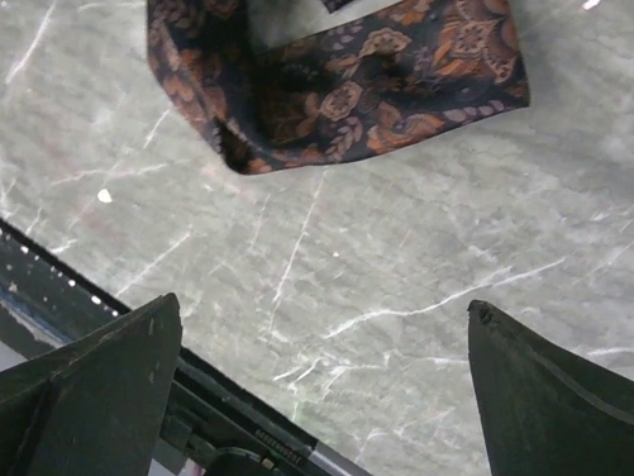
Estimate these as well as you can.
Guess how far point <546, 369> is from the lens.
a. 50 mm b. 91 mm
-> b. 91 mm
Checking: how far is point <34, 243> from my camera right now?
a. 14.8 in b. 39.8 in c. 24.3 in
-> a. 14.8 in
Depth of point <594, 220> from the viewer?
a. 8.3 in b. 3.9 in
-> a. 8.3 in
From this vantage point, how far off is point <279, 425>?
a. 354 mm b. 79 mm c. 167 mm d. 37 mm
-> a. 354 mm
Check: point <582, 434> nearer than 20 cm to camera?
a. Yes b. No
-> a. Yes
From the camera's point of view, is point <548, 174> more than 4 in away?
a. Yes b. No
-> a. Yes
